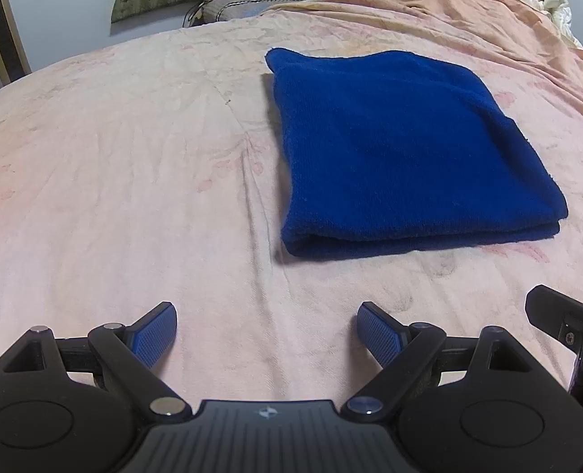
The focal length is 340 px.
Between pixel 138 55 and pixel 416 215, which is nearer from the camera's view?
pixel 416 215

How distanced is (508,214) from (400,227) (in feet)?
0.264

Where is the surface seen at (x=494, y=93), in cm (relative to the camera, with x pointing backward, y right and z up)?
(-32.8, 25.1, 17.0)

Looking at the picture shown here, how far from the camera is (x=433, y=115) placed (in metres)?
0.238

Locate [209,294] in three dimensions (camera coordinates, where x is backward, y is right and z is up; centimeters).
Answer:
(-16.9, -4.2, -3.0)

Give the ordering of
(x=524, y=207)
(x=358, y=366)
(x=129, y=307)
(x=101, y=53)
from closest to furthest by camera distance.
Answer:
(x=358, y=366)
(x=129, y=307)
(x=524, y=207)
(x=101, y=53)

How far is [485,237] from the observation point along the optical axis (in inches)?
7.44

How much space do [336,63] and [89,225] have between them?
28.3cm

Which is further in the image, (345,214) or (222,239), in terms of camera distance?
(222,239)

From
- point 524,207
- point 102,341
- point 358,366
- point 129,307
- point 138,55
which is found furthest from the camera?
point 138,55

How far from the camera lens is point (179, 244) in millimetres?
193

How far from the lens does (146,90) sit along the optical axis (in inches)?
14.22

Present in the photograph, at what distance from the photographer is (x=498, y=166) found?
0.682 ft

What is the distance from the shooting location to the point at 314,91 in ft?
0.811

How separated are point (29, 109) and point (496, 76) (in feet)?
2.293

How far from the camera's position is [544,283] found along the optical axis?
0.536 ft

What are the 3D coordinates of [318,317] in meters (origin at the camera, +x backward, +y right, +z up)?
(-0.158, 0.013, -0.039)

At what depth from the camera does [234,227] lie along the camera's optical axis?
202mm

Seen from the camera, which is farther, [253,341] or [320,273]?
[320,273]

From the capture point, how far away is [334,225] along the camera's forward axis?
167 mm

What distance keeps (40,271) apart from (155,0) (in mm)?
1387

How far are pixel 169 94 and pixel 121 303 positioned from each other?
10.89 inches

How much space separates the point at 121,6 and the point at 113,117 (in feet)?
3.855
